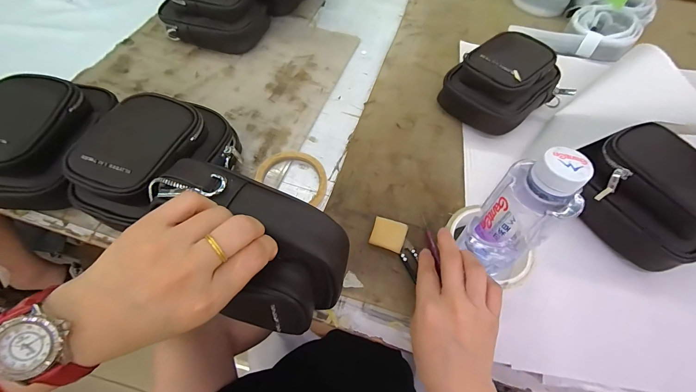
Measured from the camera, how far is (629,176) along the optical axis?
1.071 feet

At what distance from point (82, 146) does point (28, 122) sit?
2.73 inches

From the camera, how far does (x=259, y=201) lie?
0.789 feet

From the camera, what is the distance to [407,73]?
52.4 cm

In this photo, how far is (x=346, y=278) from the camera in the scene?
0.335 m

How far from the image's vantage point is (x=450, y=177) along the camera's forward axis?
0.409 metres

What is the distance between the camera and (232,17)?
0.499 meters

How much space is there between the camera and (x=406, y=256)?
1.125 feet

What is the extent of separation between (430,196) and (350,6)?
49.4 centimetres

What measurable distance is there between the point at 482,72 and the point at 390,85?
152 mm

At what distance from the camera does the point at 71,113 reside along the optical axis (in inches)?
13.68

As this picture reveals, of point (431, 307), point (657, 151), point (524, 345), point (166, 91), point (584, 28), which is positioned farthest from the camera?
point (584, 28)

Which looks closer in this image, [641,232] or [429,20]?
[641,232]

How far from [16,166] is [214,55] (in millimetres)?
327

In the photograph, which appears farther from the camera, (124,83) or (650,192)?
(124,83)

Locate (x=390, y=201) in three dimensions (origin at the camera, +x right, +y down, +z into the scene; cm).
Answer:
(5.5, 0.7, 38.4)

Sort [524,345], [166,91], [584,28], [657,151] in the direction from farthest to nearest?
[584,28]
[166,91]
[657,151]
[524,345]

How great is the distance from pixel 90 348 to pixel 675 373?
0.489 metres

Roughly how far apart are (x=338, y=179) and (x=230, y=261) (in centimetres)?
24.2

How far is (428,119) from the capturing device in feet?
1.525

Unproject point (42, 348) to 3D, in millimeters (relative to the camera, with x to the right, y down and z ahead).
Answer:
(-162, 81, 157)

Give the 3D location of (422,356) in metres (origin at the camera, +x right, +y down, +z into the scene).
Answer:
(0.066, 0.141, 0.262)

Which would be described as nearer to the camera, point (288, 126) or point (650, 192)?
point (650, 192)
